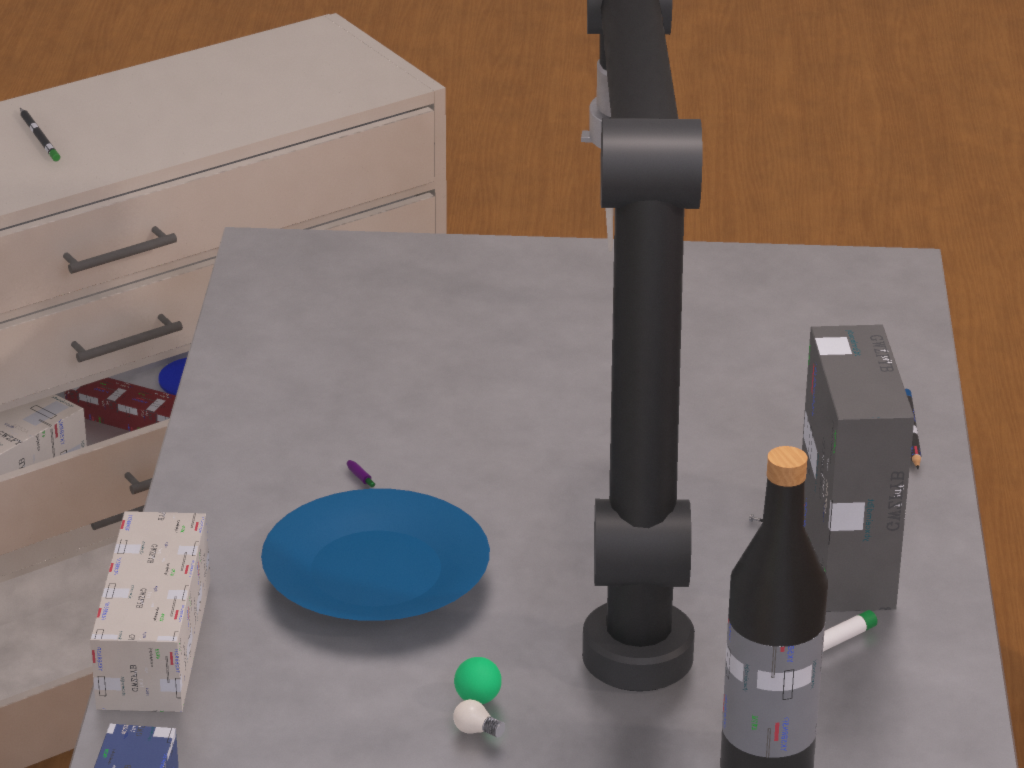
- Estimate the distance between the camera and the plug at 360,473. I need it in feet. Digits only.
= 8.8
- Is point 605,108 farther from the camera than the box at 151,612, or is it the other way around?
= point 605,108
- What is the depth value of the ball at 478,680 in feet? Digits only.
= 7.8
- Need depth of point 253,477 from the camera. I need it in feet. Digits only.
= 8.8
- How far are the box at 151,612 and the ball at 478,680 from each other in feet? Digits only.
= 0.9
- Is point 754,558 more remote from the camera than point 505,416? Answer yes or no.
= No
- how about point 333,512, is it farther than 6 feet from the camera
Answer yes or no.
= Yes
- Say the depth of point 857,556. I need it in feet. Digits only.
= 8.1
